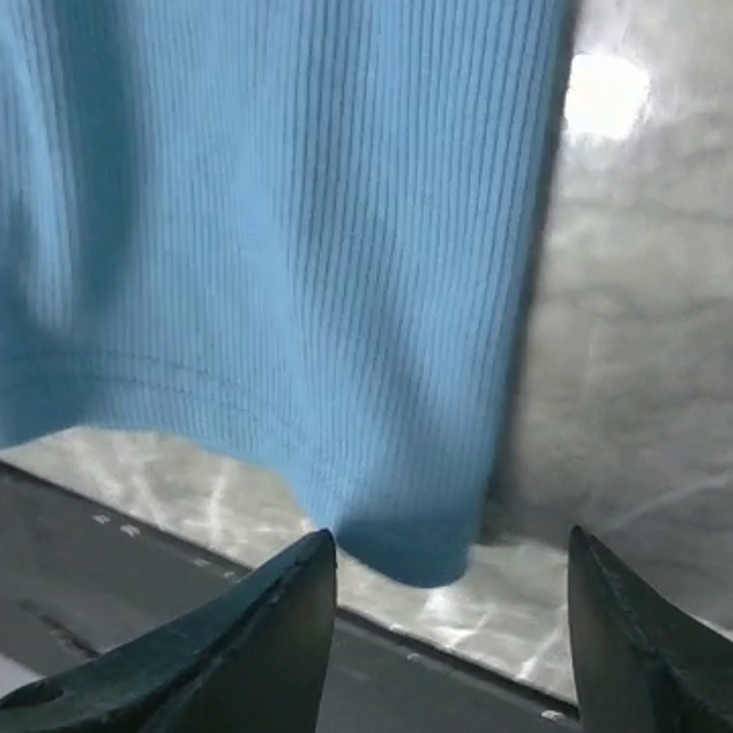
<question>How much lateral travel brings the tool tip in line with the cloth at x=220, y=208?</question>
<answer>left: 4.1 centimeters</answer>
<question>How far ahead of the fingertips is the cloth at x=220, y=208, measured along the gripper's pointing direction?</question>
<answer>around 4.3 centimeters</answer>
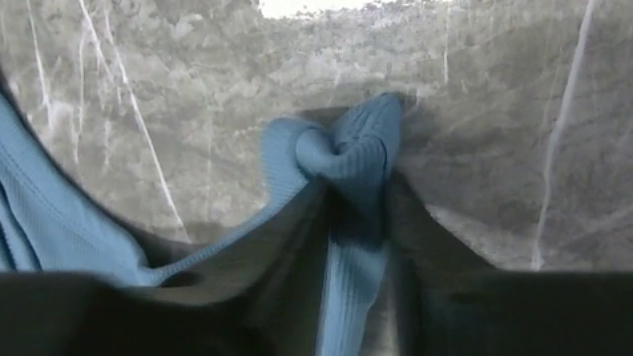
<question>How much lateral travel brings the tool tip in line with the teal cloth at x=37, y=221?</question>
<answer>left: 14.5 centimeters</answer>
<question>How far ahead of the fingertips is the teal cloth, measured along the gripper's pointing direction?</question>
<answer>around 2.9 centimeters</answer>
